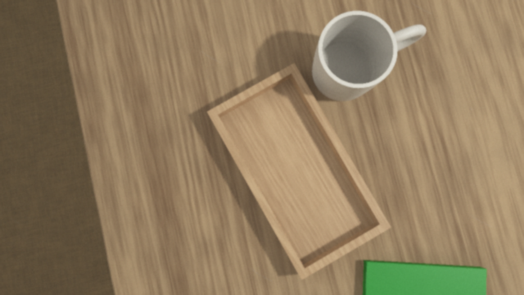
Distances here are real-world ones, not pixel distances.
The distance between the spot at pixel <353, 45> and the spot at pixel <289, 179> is 155 millimeters.
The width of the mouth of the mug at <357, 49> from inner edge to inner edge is 63 millimeters.
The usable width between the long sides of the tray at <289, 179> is 84 millimeters.
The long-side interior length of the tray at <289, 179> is 170 millimeters.
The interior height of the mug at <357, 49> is 66 millimeters.
